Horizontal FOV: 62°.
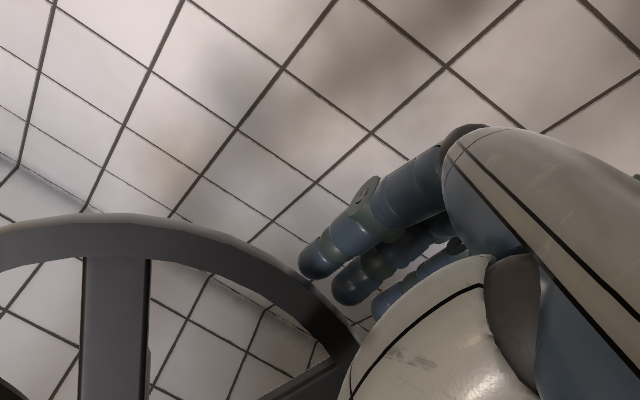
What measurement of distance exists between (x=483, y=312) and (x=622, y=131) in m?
0.651

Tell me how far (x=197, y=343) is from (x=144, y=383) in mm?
999

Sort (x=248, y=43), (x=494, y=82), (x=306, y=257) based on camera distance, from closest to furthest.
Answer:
(x=306, y=257) → (x=494, y=82) → (x=248, y=43)

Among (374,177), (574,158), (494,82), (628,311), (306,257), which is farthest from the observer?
(494,82)

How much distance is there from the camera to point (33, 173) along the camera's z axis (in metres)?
1.083

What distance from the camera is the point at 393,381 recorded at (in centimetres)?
8.4

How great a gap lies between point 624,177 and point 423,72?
58.7 centimetres

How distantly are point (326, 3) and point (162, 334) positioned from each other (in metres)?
0.759

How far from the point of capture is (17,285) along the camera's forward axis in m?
0.988

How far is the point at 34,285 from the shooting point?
3.289 feet

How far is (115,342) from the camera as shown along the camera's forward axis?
0.542 ft

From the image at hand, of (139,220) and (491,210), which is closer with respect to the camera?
(491,210)

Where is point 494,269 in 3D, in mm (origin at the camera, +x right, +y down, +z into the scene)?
(27, 11, 84)

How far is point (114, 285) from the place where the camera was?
6.45 inches

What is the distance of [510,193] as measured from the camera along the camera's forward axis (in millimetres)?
93

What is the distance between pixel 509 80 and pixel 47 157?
0.846 m

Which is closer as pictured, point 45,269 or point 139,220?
point 139,220

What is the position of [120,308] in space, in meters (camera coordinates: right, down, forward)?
(-0.061, 0.033, 0.165)

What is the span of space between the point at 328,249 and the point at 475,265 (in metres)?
0.098

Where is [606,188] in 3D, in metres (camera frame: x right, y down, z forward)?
(0.044, -0.002, 0.082)

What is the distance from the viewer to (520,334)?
76 millimetres

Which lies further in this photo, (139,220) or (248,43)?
(248,43)

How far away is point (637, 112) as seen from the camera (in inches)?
23.91
